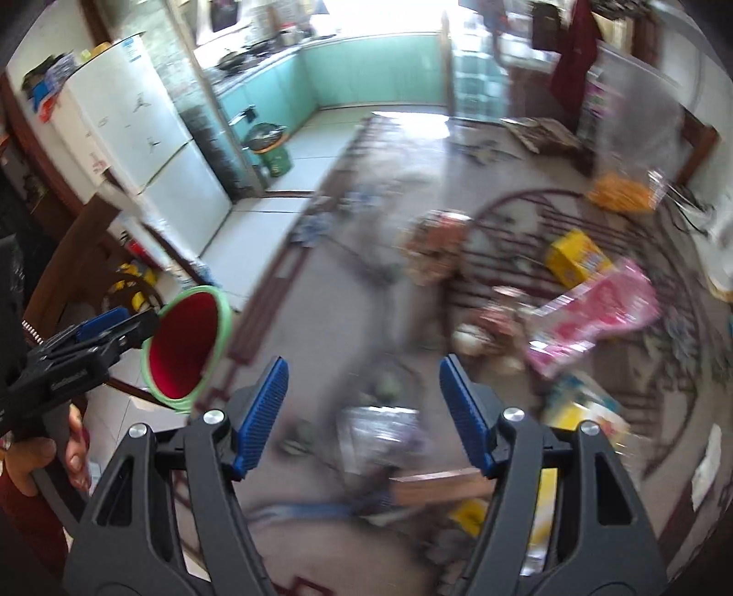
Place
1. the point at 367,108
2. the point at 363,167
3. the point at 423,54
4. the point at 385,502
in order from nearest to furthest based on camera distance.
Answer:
the point at 385,502 → the point at 363,167 → the point at 423,54 → the point at 367,108

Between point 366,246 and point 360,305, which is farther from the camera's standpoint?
point 366,246

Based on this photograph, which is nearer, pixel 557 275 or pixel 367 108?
pixel 557 275

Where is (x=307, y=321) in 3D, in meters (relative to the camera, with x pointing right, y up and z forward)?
(-0.067, -0.039, 0.321)

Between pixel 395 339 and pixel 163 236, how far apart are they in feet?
1.886

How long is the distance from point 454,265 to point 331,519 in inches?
11.43

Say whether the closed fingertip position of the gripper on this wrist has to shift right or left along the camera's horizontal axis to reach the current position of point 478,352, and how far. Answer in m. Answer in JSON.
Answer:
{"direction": "right", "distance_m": 0.097}

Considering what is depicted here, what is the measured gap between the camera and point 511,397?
0.232m

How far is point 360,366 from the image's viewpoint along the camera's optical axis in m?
0.280

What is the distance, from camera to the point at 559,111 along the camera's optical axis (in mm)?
682

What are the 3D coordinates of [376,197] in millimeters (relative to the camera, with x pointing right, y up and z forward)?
(17, 135, 412)

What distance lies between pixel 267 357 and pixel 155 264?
1811mm

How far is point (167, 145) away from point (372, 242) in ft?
5.080

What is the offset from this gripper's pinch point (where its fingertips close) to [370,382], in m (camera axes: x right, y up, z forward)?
(0.005, -0.058, 0.140)

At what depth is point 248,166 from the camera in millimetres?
1594

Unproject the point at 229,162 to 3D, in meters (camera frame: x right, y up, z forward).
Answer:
(-0.900, 0.827, 1.592)

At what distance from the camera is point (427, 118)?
20.99 inches

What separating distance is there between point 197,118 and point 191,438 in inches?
76.16

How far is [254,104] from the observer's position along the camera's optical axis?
168.2 cm

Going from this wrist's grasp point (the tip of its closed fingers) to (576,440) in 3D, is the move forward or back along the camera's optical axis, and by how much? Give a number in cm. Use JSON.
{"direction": "back", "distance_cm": 7.2}

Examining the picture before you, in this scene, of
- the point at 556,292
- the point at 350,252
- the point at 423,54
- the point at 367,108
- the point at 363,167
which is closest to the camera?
the point at 556,292

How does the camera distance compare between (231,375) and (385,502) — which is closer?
(385,502)

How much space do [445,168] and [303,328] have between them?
1.095 feet

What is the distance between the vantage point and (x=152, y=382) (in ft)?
1.329

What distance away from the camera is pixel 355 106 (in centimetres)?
234.8

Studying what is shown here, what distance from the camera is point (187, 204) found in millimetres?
1406

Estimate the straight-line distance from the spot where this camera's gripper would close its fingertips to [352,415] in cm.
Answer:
15.4
